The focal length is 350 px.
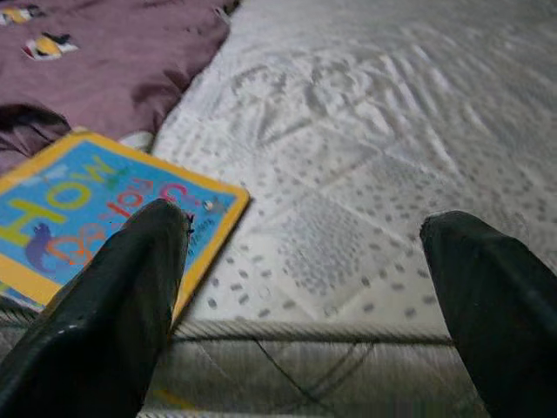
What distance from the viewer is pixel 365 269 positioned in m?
0.271

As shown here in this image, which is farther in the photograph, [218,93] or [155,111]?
[218,93]

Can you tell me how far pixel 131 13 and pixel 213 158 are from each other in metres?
0.652

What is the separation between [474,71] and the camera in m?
0.567

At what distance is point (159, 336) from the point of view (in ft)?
0.264

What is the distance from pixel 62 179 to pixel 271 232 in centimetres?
19.0

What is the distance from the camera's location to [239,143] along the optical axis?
0.416 metres

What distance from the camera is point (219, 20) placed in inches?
30.14

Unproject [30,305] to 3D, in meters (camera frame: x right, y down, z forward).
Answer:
(-0.159, 0.063, 0.223)

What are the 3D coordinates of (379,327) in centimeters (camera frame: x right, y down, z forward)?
(6.7, 8.1, 23.4)

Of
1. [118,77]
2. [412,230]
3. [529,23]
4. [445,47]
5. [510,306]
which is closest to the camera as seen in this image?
[510,306]

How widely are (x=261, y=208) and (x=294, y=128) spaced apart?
0.154 metres

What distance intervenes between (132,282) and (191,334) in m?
0.185

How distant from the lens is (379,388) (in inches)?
9.02

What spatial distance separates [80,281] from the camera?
61 millimetres

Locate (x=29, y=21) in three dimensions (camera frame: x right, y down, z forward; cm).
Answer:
(-57.4, -42.6, 80.5)

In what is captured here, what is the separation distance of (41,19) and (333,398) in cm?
99.9

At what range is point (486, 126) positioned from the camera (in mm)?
430

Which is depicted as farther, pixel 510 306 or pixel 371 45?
pixel 371 45

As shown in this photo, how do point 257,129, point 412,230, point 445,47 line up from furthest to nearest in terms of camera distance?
1. point 445,47
2. point 257,129
3. point 412,230

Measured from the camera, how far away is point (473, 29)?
2.467ft

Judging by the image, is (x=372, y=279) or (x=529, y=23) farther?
(x=529, y=23)

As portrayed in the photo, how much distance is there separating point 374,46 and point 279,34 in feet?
0.683
